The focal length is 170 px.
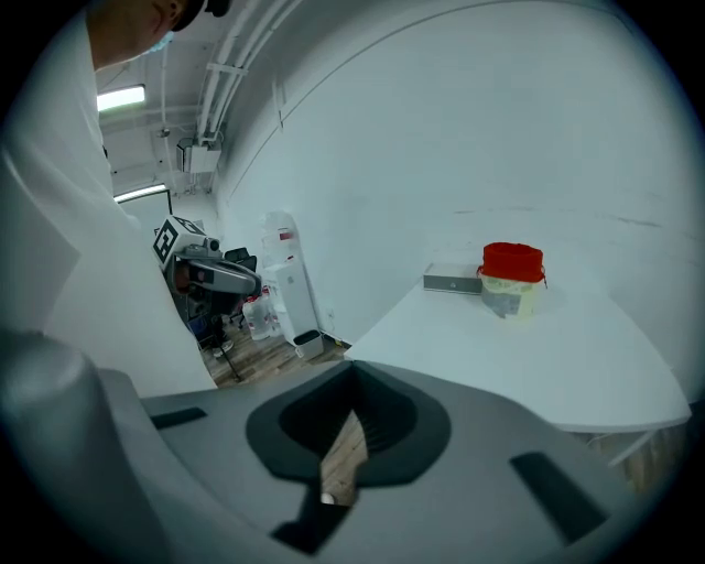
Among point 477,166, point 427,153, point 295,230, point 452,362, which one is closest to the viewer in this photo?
point 452,362

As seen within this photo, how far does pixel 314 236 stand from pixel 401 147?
32.84 inches

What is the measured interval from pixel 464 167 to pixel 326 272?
3.492 feet

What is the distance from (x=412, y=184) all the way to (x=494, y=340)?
700mm

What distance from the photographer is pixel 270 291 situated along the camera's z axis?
1415 mm

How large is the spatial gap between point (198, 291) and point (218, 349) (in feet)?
5.95

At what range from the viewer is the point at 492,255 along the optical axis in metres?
0.39

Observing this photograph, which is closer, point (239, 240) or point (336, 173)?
point (336, 173)

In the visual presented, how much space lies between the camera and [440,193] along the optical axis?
2.051 ft

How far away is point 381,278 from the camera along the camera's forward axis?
3.143 ft

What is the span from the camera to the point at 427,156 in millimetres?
598

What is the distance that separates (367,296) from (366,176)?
716 mm

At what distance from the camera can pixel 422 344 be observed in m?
0.37

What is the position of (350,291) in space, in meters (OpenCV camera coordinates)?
(-0.013, 0.071, 1.158)

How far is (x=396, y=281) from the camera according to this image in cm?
90.2

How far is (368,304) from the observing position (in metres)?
1.09

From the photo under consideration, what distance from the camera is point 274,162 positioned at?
50.17 inches

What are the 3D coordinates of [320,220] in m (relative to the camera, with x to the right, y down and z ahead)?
(-0.233, -0.431, 1.141)

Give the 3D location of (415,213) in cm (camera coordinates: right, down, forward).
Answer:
(29.6, -31.9, 72.4)

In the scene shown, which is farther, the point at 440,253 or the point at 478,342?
the point at 440,253

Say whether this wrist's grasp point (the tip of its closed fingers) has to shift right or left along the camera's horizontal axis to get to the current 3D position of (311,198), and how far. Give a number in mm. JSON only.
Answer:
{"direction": "left", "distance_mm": 297}

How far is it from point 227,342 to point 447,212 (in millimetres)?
2276

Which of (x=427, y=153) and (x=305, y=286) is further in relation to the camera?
(x=305, y=286)

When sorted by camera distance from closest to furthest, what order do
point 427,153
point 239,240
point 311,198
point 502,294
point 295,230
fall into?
point 502,294
point 427,153
point 311,198
point 295,230
point 239,240

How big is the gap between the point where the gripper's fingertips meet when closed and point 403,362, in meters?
0.28

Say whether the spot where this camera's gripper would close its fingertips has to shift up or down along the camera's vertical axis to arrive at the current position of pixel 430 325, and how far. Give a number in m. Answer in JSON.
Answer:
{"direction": "down", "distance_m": 0.070}

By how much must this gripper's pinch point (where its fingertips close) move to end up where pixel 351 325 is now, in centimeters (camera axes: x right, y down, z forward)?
(0.1, 29.1, 116.1)
